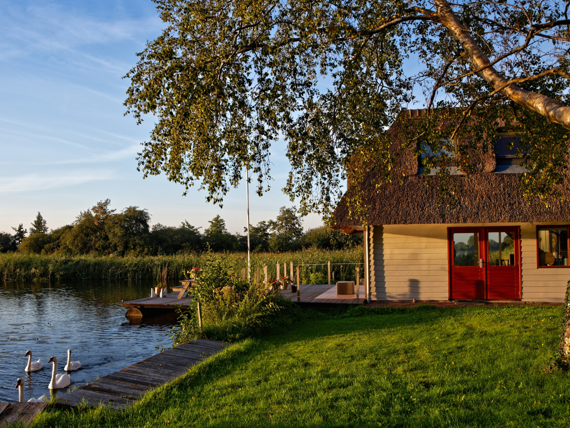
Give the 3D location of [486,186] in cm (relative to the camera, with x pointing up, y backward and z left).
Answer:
(74, -1518, -554)

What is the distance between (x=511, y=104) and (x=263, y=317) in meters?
6.95

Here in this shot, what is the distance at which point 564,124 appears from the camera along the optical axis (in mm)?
6981

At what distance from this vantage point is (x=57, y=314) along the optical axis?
764 inches

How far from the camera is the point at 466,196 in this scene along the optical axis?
1504 centimetres

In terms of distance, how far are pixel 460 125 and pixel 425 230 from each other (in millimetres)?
7248

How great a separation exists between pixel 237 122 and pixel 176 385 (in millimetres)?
3983

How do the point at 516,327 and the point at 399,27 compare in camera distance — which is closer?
the point at 399,27

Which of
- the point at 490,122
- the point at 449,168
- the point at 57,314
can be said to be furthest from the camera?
the point at 57,314

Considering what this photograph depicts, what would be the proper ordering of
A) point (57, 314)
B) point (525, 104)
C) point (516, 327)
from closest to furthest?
point (525, 104) < point (516, 327) < point (57, 314)

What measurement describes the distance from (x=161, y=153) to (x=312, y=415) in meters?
4.13

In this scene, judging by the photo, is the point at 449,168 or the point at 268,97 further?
the point at 449,168

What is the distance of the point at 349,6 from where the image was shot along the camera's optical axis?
25.9ft

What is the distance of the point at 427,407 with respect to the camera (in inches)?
232

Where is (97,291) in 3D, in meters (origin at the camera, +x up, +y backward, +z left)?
(-4.50, -28.43, 10.88)

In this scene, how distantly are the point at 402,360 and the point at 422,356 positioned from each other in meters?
0.41

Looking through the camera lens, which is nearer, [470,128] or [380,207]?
[470,128]

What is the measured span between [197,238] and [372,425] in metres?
52.2

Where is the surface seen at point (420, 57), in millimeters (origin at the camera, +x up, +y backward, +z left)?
(2563, -8868, -2178)

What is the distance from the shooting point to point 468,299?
1558 centimetres

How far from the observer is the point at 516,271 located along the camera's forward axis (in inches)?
612

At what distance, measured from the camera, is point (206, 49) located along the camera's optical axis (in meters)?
7.43

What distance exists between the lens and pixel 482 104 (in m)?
9.13
